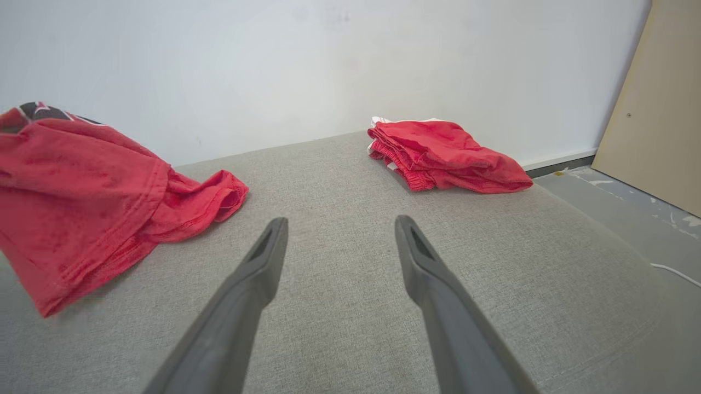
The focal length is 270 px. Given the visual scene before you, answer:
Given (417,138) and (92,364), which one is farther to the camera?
(417,138)

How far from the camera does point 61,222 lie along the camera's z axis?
214 mm

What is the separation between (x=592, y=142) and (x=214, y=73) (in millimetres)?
1190

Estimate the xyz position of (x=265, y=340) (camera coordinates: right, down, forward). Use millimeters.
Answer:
(-62, 90, 193)

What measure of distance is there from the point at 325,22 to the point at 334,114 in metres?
0.191

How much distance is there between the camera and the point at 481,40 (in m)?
0.653

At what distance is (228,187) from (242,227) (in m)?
0.051

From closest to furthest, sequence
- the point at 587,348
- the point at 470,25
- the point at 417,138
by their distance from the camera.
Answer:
the point at 587,348
the point at 417,138
the point at 470,25

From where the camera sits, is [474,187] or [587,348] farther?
[474,187]

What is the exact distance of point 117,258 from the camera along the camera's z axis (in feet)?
0.768

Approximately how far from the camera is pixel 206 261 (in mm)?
250

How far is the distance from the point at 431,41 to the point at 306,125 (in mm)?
357

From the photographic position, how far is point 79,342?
0.642 ft

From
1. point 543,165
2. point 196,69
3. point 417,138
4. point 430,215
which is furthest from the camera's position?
point 543,165

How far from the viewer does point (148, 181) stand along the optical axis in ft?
0.859

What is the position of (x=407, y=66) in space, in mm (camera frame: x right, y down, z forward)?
(140, -367, 647)

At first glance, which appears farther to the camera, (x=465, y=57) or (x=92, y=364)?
(x=465, y=57)

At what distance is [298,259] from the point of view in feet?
0.807

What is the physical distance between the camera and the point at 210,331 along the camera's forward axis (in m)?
0.060

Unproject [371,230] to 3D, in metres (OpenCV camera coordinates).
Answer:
(0.021, 0.013, 0.271)

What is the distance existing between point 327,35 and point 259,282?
649 mm

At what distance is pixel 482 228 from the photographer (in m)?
0.267

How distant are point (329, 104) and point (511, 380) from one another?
2.229 ft
